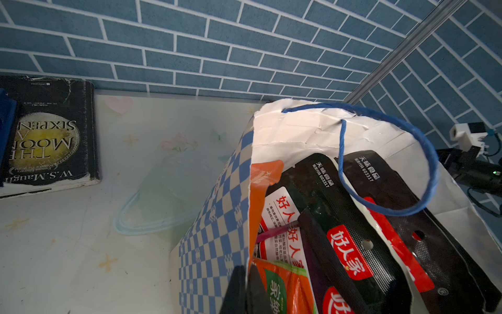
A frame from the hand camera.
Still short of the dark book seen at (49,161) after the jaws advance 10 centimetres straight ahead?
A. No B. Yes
B.
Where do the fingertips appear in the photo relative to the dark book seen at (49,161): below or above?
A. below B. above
A.
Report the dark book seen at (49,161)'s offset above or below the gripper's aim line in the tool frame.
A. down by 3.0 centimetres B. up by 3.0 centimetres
A.
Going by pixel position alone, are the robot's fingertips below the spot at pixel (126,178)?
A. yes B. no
A.
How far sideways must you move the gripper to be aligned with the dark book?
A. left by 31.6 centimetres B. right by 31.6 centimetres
A.
